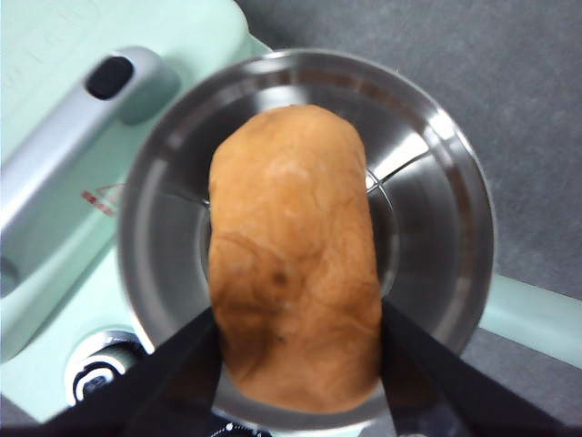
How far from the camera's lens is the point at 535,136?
1.094 ft

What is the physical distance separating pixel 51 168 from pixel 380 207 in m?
0.152

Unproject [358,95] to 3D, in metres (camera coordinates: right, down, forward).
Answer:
(0.027, -0.054, 0.181)

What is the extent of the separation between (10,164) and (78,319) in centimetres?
10.0

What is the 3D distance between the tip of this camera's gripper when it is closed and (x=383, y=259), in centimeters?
9.2

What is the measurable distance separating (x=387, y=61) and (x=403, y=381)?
0.976ft

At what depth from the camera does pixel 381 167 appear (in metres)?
0.196

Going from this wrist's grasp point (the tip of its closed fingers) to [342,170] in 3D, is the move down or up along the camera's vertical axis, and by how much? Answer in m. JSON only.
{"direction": "up", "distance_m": 0.043}

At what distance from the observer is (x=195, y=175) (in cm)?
19.0

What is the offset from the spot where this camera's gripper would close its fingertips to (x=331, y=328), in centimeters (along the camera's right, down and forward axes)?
(0.8, 0.0, -1.3)

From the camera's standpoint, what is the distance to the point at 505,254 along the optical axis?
1.044 ft

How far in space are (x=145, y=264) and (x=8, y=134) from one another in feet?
0.376

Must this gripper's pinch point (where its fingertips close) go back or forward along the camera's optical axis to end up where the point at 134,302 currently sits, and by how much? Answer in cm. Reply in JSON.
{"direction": "forward", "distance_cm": 3.7}

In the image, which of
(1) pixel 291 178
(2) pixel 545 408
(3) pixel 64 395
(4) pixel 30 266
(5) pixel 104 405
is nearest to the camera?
(5) pixel 104 405

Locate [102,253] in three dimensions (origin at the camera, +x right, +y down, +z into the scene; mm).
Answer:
(-115, 21, 242)

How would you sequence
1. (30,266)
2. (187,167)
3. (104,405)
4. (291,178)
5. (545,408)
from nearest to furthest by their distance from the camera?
1. (104,405)
2. (291,178)
3. (187,167)
4. (30,266)
5. (545,408)

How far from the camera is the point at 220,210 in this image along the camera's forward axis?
0.392ft

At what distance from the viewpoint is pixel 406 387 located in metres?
0.092

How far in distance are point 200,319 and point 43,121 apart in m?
0.134

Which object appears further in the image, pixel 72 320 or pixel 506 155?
pixel 506 155

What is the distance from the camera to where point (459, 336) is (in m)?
0.165

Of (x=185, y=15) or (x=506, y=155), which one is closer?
(x=185, y=15)

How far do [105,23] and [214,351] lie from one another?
7.72 inches

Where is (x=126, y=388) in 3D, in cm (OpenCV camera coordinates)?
(-3.2, 3.2, 7.7)

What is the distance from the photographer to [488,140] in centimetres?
33.0

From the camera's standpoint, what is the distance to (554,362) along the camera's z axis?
31.1 cm

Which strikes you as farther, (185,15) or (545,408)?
(545,408)
